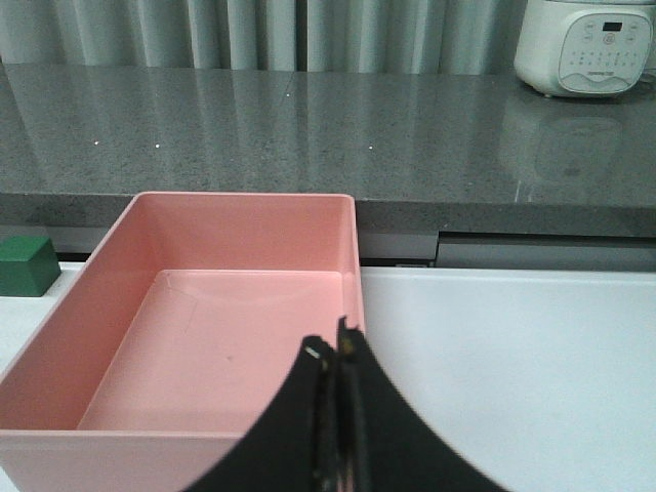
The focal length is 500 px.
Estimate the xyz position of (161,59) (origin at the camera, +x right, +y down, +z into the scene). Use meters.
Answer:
(-0.367, -0.391, 1.142)

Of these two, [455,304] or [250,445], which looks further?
[455,304]

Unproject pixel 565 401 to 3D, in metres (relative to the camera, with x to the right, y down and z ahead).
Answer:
(0.211, 0.147, 0.447)

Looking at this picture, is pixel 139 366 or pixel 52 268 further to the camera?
pixel 52 268

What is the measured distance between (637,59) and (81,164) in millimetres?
905

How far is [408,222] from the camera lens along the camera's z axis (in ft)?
1.95

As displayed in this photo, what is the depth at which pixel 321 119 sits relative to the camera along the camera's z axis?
831 millimetres

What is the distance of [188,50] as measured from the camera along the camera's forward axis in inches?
45.82

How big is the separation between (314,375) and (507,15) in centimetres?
118.4

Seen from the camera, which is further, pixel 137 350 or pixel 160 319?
pixel 160 319

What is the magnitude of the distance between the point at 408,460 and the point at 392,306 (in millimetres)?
493

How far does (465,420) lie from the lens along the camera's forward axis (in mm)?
426

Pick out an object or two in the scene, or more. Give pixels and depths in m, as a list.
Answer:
- white appliance [584, 46]: 0.874 m

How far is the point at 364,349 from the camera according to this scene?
10.3cm

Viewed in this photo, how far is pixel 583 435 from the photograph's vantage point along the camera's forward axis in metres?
0.42

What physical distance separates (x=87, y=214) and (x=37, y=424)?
0.29 meters

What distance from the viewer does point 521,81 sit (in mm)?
1067

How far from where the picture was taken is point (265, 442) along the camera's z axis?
0.240 ft
